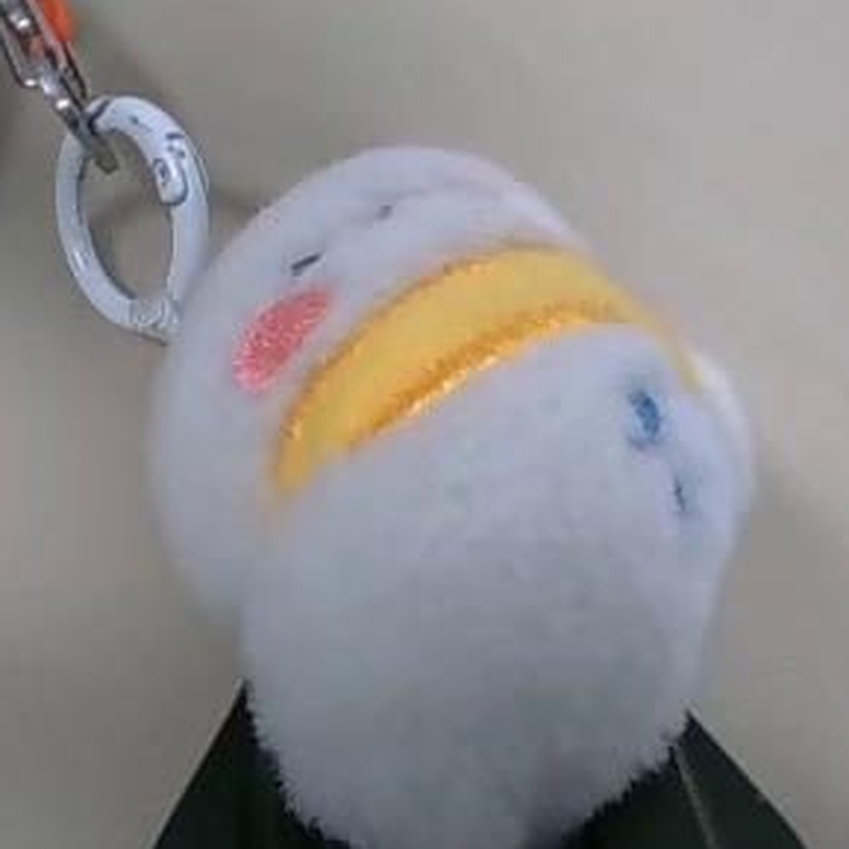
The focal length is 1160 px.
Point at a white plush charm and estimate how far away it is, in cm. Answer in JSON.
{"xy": [453, 483], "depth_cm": 6.2}
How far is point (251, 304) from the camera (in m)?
0.082
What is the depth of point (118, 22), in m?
0.122
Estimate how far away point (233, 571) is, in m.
0.074
